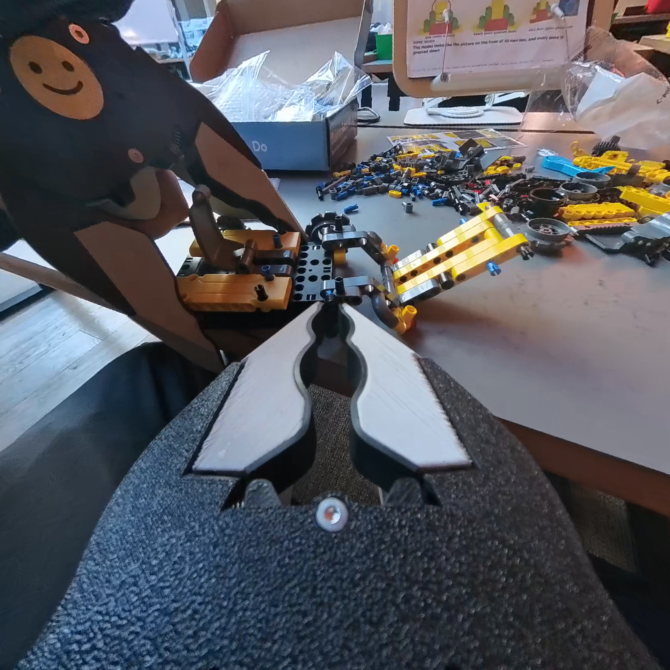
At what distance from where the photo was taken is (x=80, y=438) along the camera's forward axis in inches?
8.65

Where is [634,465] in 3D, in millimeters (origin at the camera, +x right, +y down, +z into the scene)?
(124, 54, 116)

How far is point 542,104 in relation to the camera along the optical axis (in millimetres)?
458

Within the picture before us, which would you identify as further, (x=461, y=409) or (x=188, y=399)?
(x=188, y=399)

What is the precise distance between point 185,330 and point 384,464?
131 mm

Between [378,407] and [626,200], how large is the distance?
1.193 feet

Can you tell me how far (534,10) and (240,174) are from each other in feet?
2.001

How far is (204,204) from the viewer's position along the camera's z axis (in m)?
0.147

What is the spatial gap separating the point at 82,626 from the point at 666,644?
0.869ft

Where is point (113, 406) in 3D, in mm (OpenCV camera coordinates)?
(-188, 61, 238)

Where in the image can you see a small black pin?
(332,319)

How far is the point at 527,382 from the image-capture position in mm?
146

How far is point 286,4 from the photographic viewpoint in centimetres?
56.7

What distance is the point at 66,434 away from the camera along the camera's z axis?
0.224m

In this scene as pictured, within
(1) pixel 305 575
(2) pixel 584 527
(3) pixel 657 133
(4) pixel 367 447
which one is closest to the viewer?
(1) pixel 305 575

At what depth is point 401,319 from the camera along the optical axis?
163mm

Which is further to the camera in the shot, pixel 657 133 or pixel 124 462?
pixel 657 133

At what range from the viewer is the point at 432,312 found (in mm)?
186
